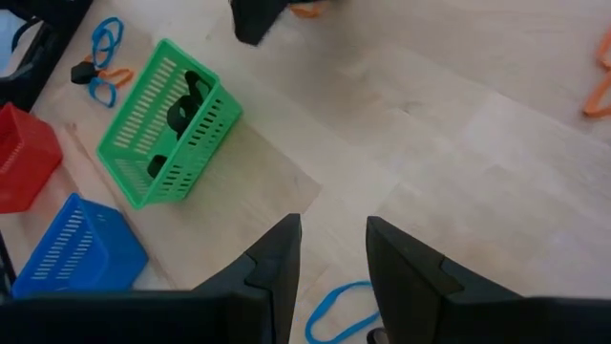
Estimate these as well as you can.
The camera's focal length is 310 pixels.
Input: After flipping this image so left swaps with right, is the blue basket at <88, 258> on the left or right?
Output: Right.
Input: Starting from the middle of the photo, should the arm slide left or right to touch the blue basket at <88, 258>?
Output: Left.
